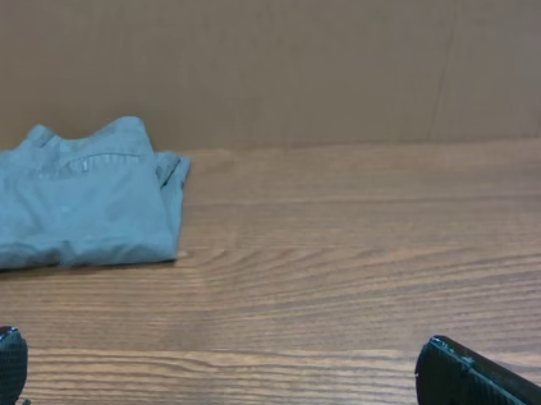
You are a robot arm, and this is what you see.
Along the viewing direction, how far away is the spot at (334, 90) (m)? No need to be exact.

Its depth is about 0.57 meters.

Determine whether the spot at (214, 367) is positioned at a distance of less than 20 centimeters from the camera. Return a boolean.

false

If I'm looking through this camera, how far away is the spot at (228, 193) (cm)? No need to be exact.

Looks like 50 centimeters.

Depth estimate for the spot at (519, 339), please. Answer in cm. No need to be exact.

About 31 centimeters.

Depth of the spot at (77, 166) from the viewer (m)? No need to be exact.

Approximately 0.47 meters.

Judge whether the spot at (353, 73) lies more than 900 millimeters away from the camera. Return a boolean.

false

